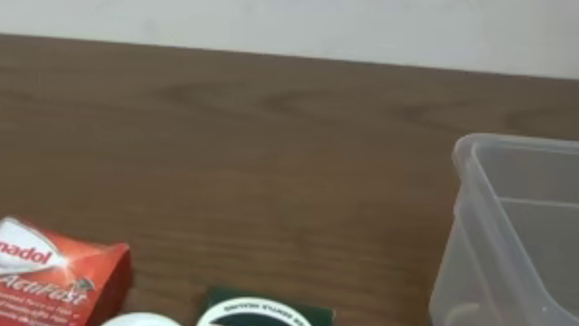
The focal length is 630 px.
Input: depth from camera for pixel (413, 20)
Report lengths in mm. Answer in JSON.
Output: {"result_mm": 608}
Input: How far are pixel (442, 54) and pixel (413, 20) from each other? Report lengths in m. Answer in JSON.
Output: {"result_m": 0.049}
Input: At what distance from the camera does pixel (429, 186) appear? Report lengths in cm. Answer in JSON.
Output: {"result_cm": 45.5}
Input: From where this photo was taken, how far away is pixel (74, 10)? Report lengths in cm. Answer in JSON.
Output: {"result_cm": 57.5}
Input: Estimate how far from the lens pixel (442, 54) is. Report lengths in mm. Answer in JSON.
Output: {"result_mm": 630}
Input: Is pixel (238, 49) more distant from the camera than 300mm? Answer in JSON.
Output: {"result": true}
